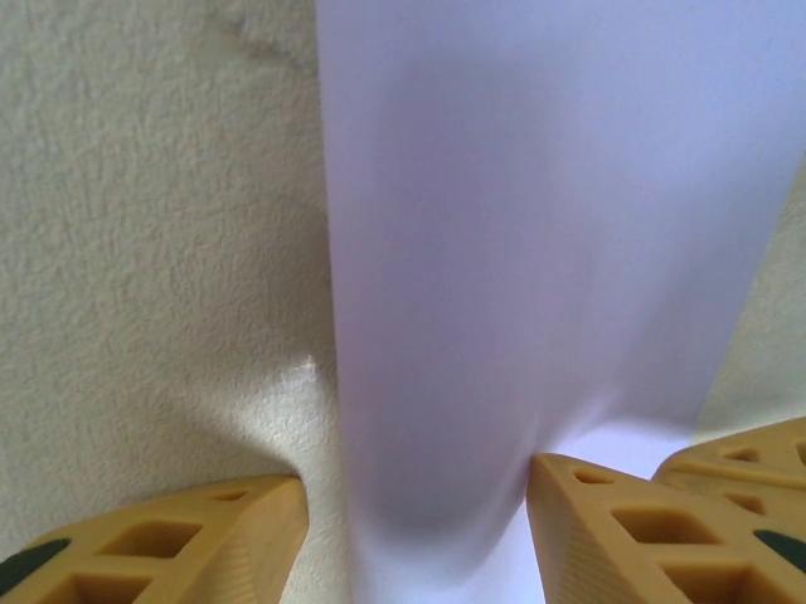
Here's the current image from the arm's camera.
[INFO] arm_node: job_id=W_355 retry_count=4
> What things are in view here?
Pale sheet, cream textured surface, orange-yellow gripper fingers
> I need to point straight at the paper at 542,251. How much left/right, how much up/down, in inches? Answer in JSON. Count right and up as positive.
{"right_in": 0.8, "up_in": 1.9}
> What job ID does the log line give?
The job ID in the log line is W_355.
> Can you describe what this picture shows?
A close-up of a pale, lavender-white sheet lying against a cream textured surface, with orange-yellow gripper fingers at the bottom of the view.
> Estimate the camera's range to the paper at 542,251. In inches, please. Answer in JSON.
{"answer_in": 2.7}
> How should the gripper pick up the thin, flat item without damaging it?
Pinch it gently by an edge
